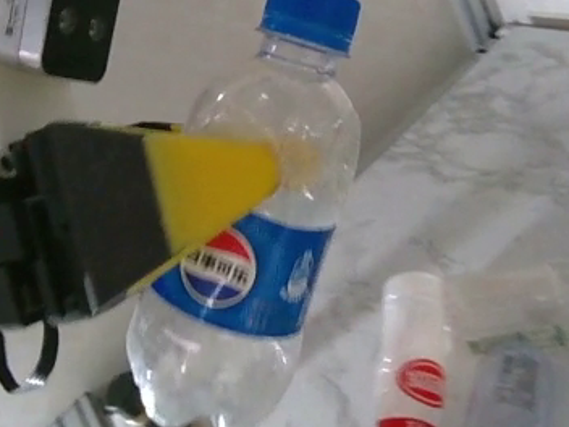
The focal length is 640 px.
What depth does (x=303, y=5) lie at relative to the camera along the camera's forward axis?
20.3cm

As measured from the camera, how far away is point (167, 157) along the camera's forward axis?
0.180 metres

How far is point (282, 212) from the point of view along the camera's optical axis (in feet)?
0.655

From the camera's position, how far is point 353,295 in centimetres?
66.2

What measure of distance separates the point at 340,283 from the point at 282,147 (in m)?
0.499

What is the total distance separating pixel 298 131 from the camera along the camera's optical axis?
20.0cm

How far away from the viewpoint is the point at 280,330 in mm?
212

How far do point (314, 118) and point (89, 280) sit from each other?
85 millimetres

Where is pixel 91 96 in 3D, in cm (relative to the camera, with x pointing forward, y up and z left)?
(67.1, 12.5, 20.7)

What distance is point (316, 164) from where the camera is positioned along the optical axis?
0.201 meters

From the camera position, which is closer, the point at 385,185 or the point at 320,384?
the point at 320,384

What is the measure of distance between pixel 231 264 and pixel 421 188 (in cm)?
55.0

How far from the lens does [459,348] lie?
0.505 m

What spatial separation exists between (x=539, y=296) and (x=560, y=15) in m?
0.463

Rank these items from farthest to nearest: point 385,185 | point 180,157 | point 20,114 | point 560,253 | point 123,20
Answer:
point 385,185, point 123,20, point 560,253, point 20,114, point 180,157

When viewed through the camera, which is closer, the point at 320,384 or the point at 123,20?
the point at 320,384

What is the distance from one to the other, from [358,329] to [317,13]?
1.518 feet

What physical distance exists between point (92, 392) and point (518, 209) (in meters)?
0.543

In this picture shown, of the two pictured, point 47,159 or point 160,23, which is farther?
point 160,23

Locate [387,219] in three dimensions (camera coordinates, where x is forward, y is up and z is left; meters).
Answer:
(0.715, -0.007, -0.113)

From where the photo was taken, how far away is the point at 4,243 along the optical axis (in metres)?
0.199

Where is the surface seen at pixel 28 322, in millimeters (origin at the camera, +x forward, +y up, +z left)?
(202, -36, 84)

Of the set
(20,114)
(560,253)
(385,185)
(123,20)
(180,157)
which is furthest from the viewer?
(385,185)
